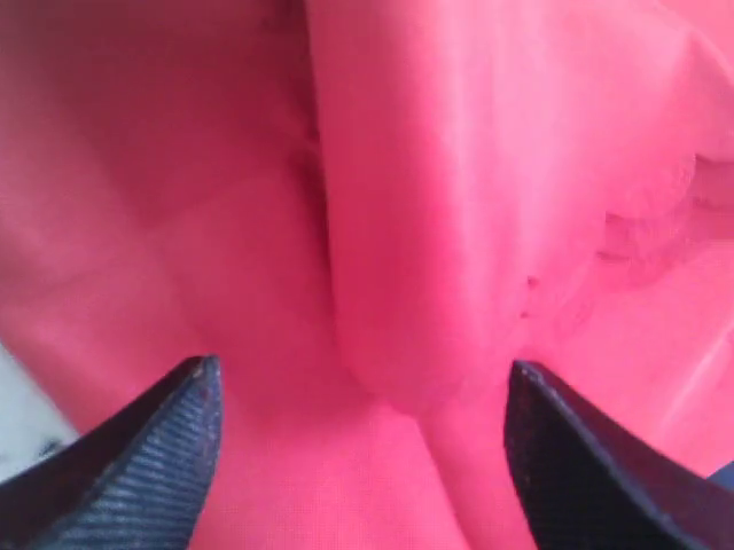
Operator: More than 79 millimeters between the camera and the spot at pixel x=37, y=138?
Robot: Yes.
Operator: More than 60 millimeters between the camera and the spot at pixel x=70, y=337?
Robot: Yes.
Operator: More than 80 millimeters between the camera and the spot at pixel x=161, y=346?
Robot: Yes.
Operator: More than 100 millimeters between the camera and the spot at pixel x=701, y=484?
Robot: No.
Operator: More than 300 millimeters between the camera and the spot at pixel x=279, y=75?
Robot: No.
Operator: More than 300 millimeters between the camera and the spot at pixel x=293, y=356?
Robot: No.
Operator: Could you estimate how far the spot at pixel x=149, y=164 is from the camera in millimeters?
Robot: 151
